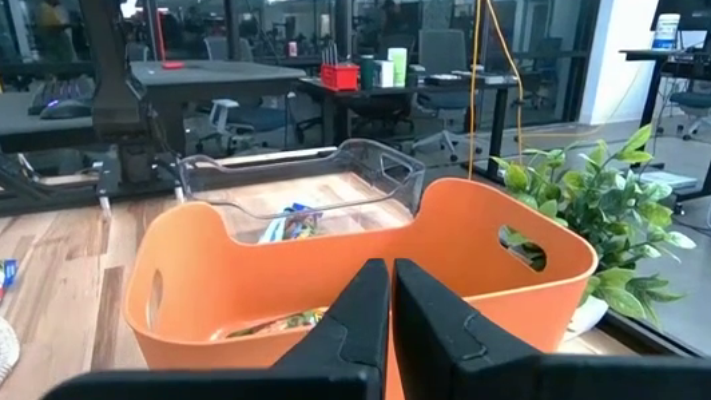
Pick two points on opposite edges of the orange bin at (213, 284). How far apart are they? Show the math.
Physical size ≈ 27.4 cm
Edge pixels: (128, 285), (597, 260)
Apparent size = sqrt((597 - 128)^2 + (285 - 260)^2) = 470 px
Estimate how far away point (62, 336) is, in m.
0.38
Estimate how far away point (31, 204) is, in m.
0.66
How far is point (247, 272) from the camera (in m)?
0.38
